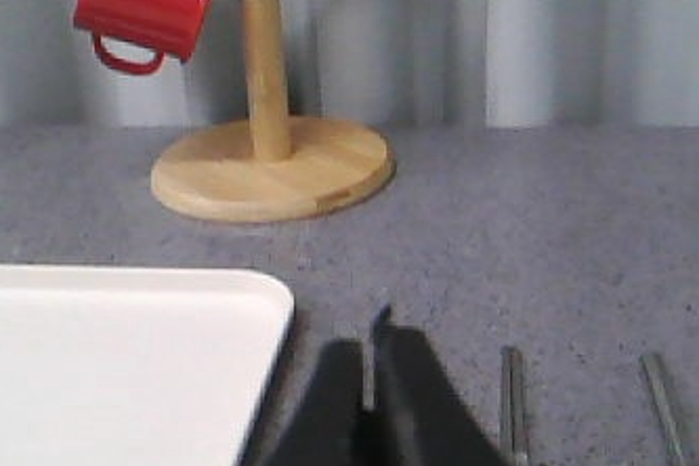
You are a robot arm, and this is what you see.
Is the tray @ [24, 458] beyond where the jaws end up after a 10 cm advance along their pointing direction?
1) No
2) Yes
2)
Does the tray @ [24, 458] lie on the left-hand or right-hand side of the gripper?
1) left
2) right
1)
